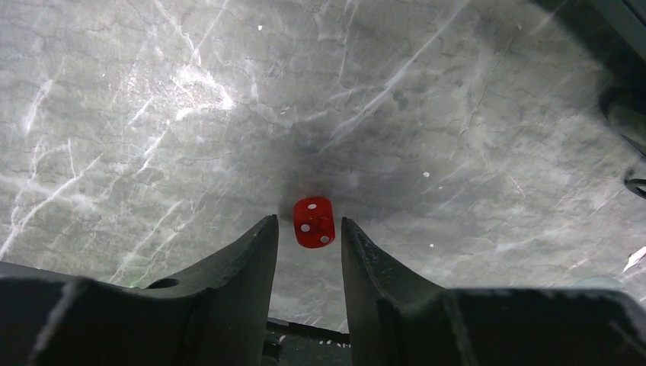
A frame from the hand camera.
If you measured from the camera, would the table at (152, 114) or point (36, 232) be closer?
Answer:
the table at (152, 114)
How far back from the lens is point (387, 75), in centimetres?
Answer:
roughly 13.0 centimetres
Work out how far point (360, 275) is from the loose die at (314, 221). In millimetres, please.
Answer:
roughly 65 millimetres
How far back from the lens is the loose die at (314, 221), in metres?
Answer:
roughly 0.147 metres
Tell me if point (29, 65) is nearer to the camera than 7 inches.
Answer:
yes
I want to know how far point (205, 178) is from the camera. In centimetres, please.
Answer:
roughly 14.8 centimetres
